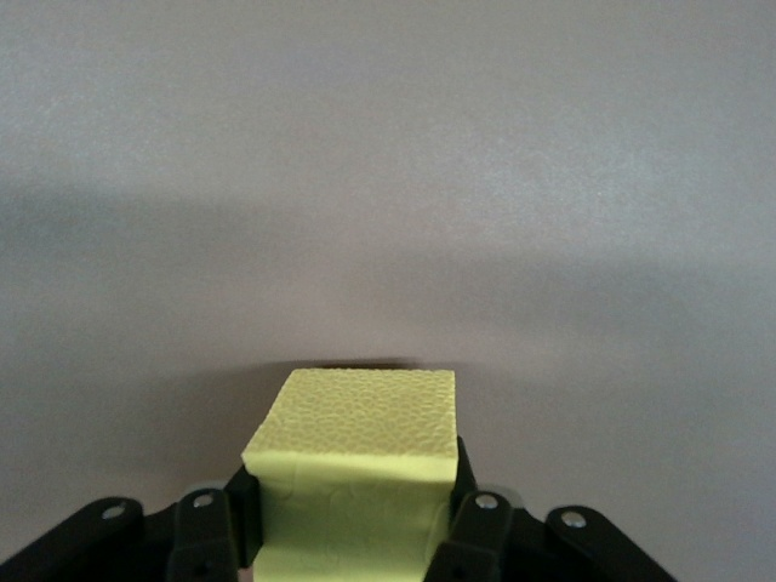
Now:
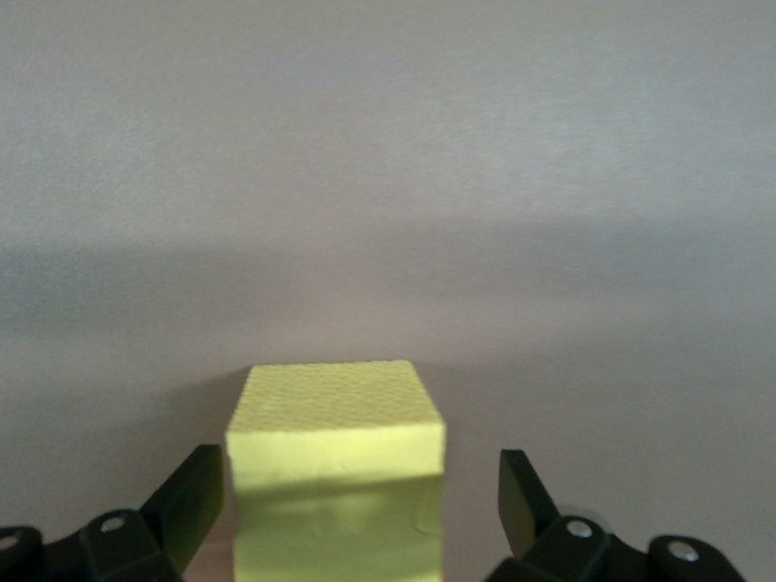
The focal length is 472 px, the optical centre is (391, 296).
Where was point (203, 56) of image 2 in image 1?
[338, 121]
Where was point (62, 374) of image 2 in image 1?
[156, 382]
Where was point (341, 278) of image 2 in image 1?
[420, 335]
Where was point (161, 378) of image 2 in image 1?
[243, 399]
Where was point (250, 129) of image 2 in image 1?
[366, 191]
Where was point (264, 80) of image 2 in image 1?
[388, 151]
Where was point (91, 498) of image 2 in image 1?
[158, 496]
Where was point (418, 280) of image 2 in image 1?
[488, 347]
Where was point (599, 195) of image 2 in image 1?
[661, 296]
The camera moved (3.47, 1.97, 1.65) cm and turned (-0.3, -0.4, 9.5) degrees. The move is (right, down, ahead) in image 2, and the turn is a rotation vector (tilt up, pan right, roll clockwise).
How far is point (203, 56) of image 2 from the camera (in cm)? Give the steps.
Same point in image 1: (338, 121)
Lens distortion: small
Without the rotation = (338, 121) rotated by (0.3, 0.4, -9.5) degrees = (313, 129)
Shift in x = 313 − 203 = 110 px
Pixels from centre = 313 − 391 = -78 px
Depth = (focal length × move right − pixels from centre × move ahead) / shift = (472 × 3.47 − (-78) × 1.65) / 110 = (1637.84 − (-128.7)) / 110 = 1766.54 / 110 = 16.1 cm
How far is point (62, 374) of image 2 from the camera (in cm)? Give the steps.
Same point in image 1: (156, 382)
Lens distortion: small
Without the rotation = (156, 382) rotated by (0.3, 0.4, -9.5) degrees = (177, 416)
Shift in x = 177 − 62 = 115 px
Pixels from centre = 177 − 391 = -214 px
Depth = (focal length × move right − pixels from centre × move ahead) / shift = (472 × 3.47 − (-214) × 1.65) / 115 = (1637.84 − (-353.1)) / 115 = 1990.94 / 115 = 17.3 cm
